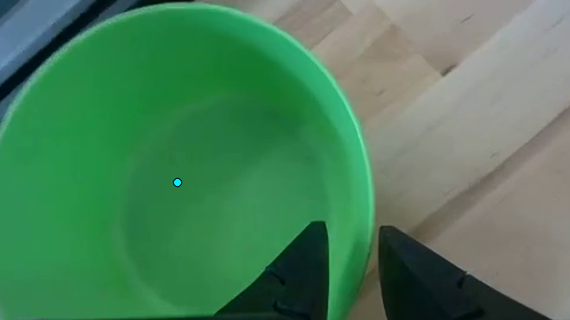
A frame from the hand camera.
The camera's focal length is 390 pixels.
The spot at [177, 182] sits eight centimetres from the gripper's fingertips.
